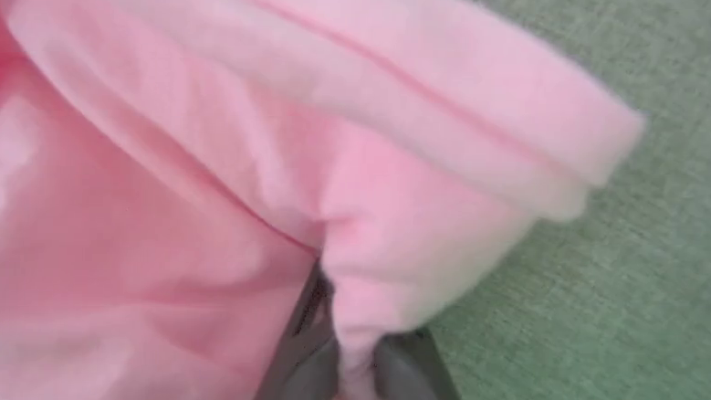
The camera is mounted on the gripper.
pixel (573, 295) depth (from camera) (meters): 0.101
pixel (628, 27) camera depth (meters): 0.100
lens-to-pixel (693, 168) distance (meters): 0.095
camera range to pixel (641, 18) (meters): 0.099
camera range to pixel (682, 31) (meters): 0.097
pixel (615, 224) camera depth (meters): 0.099
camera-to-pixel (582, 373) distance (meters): 0.100
